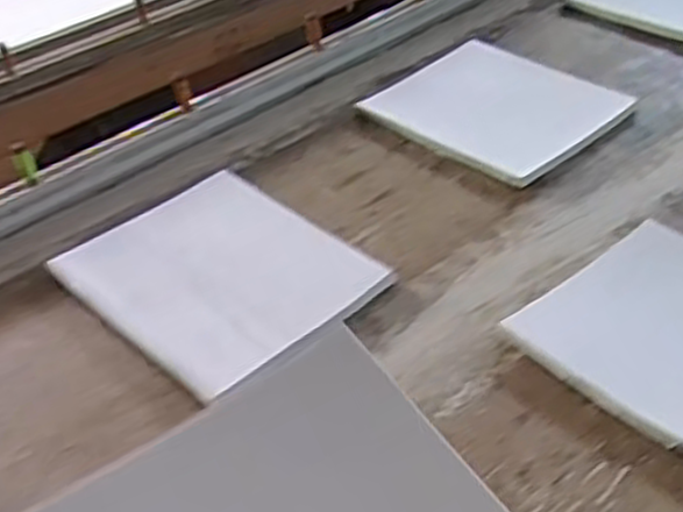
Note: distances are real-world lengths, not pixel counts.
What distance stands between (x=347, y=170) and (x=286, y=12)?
607 millimetres

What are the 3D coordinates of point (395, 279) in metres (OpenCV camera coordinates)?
(0.048, 0.021, 0.803)

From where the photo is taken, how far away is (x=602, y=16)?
1.158 m

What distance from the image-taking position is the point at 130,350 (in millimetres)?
779

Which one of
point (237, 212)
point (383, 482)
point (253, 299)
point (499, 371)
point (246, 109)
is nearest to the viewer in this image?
point (383, 482)

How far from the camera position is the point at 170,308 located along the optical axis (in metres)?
0.810

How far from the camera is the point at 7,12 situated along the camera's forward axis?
170.6cm

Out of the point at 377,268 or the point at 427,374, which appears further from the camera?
the point at 377,268

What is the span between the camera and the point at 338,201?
92.4 cm

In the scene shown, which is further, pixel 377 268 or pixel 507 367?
pixel 377 268

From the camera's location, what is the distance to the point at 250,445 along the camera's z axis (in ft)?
1.389

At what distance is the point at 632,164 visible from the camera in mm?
883

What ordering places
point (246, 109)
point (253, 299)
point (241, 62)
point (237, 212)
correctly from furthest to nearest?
point (241, 62) → point (246, 109) → point (237, 212) → point (253, 299)

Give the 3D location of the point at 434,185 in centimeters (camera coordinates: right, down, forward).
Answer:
(9.6, -7.2, 92.4)

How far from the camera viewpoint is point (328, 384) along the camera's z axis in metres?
0.443

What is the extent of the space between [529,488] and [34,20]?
1.379m

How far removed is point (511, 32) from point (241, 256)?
20.86 inches

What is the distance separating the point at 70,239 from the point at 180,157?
151mm

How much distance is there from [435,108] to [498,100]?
7.1cm

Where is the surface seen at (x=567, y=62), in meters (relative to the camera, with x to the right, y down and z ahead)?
(0.278, -0.237, 1.100)

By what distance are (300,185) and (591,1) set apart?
504 mm

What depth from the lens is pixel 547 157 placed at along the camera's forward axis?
0.916 meters

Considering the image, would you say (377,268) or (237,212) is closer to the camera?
(377,268)
